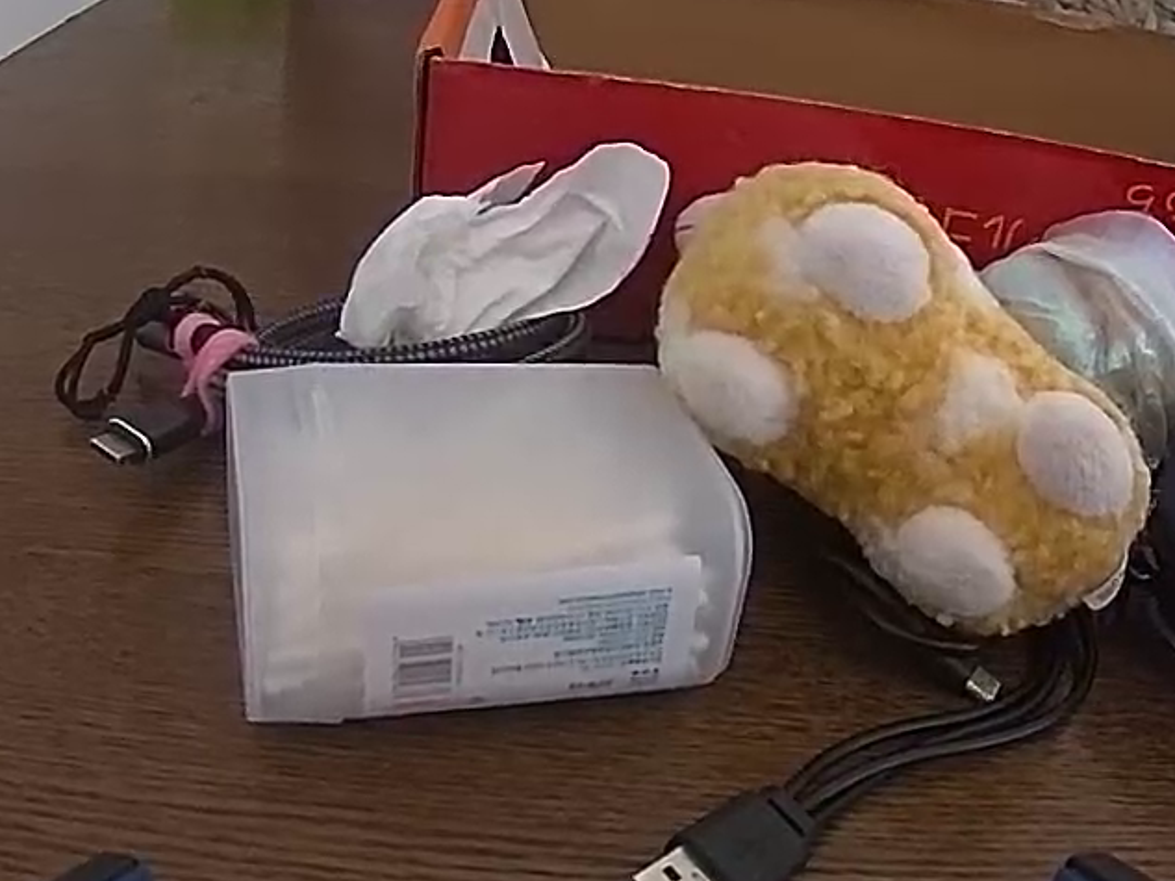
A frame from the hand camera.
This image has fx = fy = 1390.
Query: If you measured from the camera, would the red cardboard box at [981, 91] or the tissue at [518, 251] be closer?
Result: The tissue
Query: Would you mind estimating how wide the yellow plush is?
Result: About 0.050 m
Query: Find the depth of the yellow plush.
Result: About 0.235 m
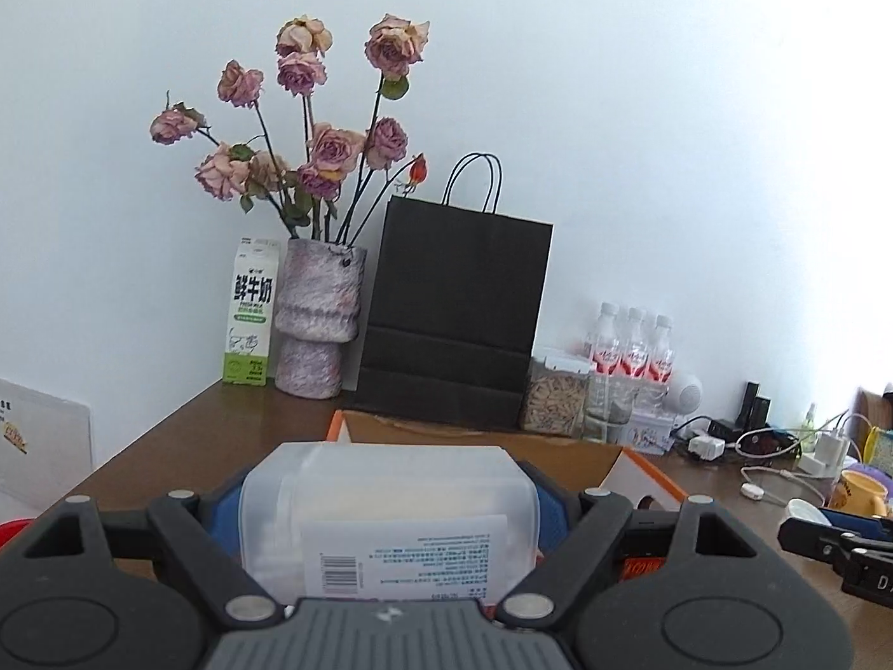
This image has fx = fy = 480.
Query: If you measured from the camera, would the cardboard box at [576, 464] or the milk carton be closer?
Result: The cardboard box
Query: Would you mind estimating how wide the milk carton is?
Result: About 0.071 m
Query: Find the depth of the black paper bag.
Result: About 0.694 m
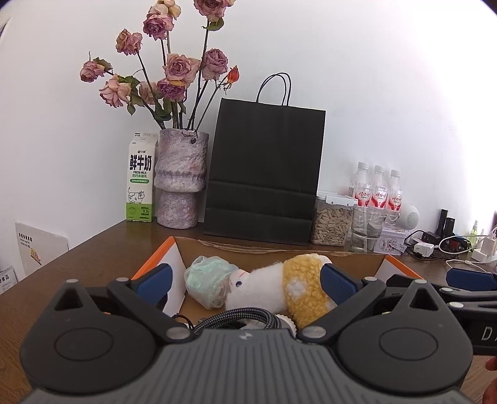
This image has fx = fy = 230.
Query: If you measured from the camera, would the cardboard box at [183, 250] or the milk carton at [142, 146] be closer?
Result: The cardboard box
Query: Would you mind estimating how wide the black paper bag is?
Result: About 0.247 m
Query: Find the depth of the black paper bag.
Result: About 0.515 m
